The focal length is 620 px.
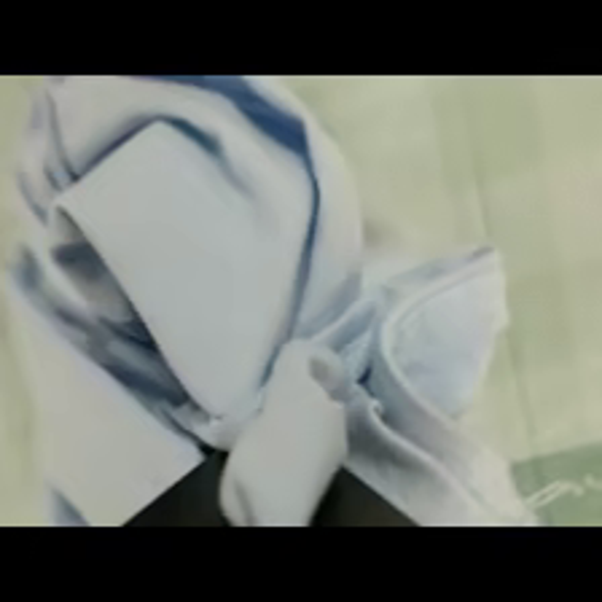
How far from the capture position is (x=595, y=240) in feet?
0.923

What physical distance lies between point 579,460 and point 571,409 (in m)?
0.027

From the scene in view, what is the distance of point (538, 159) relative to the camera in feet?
0.907

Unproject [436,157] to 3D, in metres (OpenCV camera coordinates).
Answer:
(0.079, -0.080, 0.279)

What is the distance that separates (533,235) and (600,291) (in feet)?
0.135

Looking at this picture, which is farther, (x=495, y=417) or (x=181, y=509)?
(x=495, y=417)

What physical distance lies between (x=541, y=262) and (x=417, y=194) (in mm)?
65

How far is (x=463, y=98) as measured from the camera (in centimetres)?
27.4

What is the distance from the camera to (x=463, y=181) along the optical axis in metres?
0.281

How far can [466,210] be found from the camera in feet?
0.929

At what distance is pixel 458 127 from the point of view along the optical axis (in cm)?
27.7

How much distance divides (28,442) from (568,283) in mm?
278

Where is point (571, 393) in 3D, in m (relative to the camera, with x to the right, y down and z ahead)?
(0.149, 0.029, 0.297)

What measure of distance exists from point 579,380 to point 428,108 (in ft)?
0.481

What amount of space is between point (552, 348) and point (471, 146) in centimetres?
10.2

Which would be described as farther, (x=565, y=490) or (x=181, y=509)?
(x=565, y=490)

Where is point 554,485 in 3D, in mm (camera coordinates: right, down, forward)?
(146, 75, 306)

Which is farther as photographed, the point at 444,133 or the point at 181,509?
the point at 444,133

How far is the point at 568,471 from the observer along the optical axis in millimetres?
305

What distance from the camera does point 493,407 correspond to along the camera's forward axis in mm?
301

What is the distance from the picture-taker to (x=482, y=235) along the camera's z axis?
28.5cm
